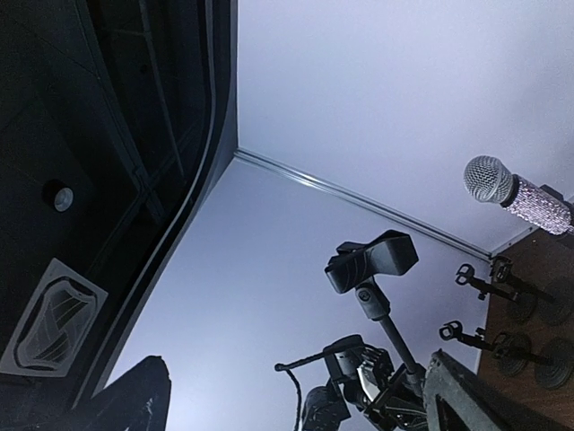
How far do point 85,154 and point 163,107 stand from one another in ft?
2.56

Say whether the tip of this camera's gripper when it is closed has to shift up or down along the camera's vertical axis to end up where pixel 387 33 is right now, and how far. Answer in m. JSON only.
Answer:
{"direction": "up", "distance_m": 0.402}

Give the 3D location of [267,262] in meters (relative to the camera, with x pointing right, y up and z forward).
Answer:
(-0.065, -0.136, 0.833)

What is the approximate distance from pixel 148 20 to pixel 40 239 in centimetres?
166.6

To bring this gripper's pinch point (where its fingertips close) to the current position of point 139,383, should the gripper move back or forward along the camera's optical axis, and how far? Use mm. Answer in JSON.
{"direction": "back", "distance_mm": 19}

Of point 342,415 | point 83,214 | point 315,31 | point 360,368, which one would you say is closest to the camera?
point 360,368

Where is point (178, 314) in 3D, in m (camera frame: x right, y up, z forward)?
(-0.295, -0.265, 0.733)

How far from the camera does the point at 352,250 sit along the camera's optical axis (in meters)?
0.27

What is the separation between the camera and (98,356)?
2.19 m

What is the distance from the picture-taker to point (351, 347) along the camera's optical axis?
43.5 cm

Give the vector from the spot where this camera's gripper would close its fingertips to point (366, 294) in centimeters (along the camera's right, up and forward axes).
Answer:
(6.7, -2.0, 17.7)

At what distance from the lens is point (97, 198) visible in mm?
2158

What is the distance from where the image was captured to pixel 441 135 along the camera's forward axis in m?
0.64

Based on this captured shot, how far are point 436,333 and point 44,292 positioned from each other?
224.5 centimetres

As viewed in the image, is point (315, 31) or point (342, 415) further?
point (315, 31)

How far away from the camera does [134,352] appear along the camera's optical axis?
0.67m

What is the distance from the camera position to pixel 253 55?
0.66 meters

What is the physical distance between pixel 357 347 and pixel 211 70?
7.708 ft

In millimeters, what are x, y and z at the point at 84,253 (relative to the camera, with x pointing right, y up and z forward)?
(-1756, -341, 2165)

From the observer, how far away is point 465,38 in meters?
0.44

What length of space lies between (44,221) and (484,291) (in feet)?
7.99

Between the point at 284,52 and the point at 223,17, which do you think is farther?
the point at 223,17

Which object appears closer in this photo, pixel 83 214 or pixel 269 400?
pixel 269 400

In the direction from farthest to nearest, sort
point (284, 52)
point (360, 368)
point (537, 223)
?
point (284, 52) → point (360, 368) → point (537, 223)

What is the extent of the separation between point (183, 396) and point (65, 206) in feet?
5.32

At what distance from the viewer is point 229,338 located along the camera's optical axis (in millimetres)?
724

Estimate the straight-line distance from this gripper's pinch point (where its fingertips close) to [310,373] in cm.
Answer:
68.7
